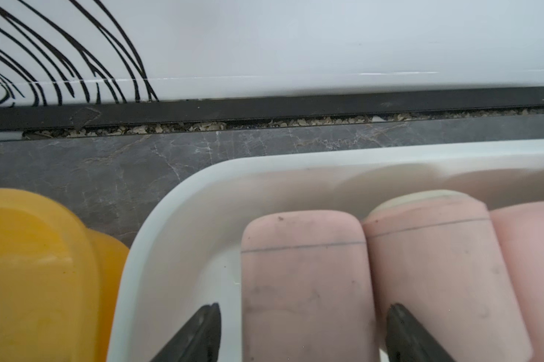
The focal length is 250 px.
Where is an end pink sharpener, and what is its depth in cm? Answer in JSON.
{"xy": [304, 262], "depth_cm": 9.6}
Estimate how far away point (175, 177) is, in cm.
18.8
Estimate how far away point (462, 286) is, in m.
0.089
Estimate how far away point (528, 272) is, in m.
0.102
